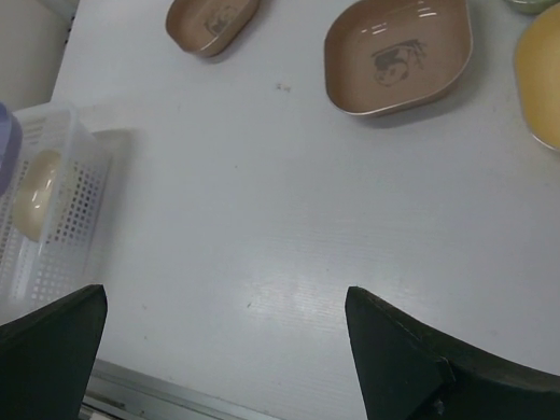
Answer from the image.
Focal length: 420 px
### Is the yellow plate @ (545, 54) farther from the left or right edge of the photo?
left

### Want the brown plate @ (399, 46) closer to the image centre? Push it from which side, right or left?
right

